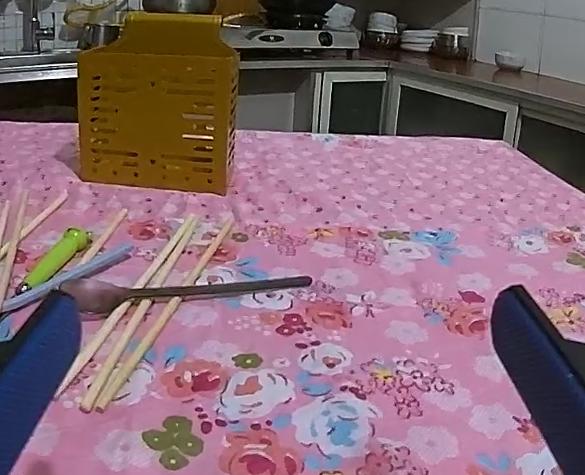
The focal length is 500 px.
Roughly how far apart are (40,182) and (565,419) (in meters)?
0.477

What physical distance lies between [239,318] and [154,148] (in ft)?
0.733

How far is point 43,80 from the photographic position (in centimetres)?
112.7

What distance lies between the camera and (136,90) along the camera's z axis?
0.426 m

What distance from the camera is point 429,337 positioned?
290 millimetres

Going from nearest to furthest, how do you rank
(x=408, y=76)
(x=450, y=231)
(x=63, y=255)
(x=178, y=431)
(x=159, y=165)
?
(x=178, y=431)
(x=63, y=255)
(x=450, y=231)
(x=159, y=165)
(x=408, y=76)

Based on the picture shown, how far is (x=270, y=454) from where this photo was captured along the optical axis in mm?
208

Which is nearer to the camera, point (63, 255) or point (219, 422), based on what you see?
point (219, 422)

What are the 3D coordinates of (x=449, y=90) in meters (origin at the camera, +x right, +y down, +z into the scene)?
(0.492, -0.443, 1.440)

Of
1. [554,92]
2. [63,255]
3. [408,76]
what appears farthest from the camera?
[408,76]

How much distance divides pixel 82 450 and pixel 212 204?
0.280m

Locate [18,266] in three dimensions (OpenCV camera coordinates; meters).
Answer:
(-0.192, 0.028, 0.314)

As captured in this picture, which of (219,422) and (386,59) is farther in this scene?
(386,59)

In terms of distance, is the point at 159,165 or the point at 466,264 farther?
the point at 159,165

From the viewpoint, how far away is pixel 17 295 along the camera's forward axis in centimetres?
27.5

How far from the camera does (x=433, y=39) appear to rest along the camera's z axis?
6.447 feet

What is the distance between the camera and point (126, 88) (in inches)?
16.77

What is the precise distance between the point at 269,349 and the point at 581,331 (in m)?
0.207

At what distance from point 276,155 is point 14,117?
923 mm

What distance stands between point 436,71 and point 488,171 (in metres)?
1.004

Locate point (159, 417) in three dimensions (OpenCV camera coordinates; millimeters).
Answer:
(-62, 88, 220)

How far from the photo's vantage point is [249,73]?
142.6cm

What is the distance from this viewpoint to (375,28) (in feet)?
6.628
